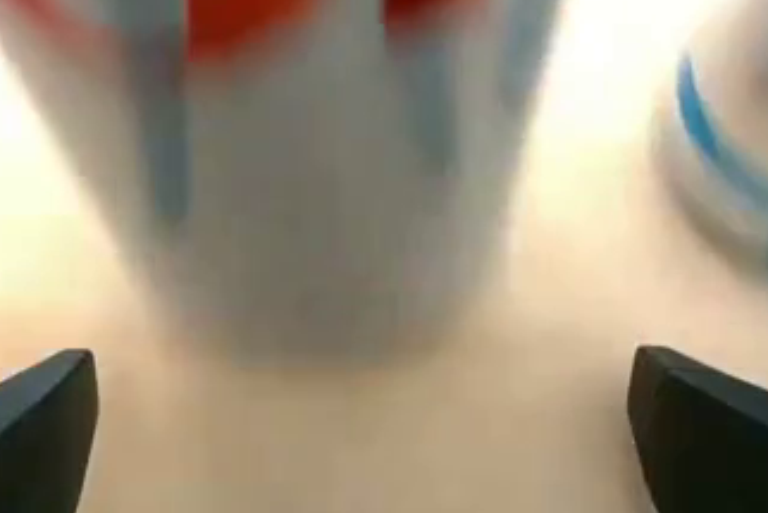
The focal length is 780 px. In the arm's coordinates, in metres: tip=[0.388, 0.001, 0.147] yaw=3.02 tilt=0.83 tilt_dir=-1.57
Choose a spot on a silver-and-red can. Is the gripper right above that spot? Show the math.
Silver-and-red can: pixel (258, 96)
Going straight down, the gripper lands at: (385, 417)
Error right in the picture ≈ -0.009 m
Error up in the picture ≈ 0.016 m
Picture right, in the arm's axes = (cos(yaw), sin(yaw)) = (cos(3.02), sin(3.02)) = (-0.993, 0.121)
Picture up, in the arm's axes = (-sin(yaw), cos(yaw)) = (-0.121, -0.993)
Move = error right × picture right + error up × picture up = -0.009 × (-0.993, 0.121) + 0.016 × (-0.121, -0.993) = (0.007, -0.017) m
Target = tip + move = (0.388, 0.001) + (0.007, -0.017) = (0.395, -0.016) m
Distance to move = √(0.007² + (-0.017)²) = 0.018 m
Lined up (within 0.02 m)? 0.018 < 0.02, so yes
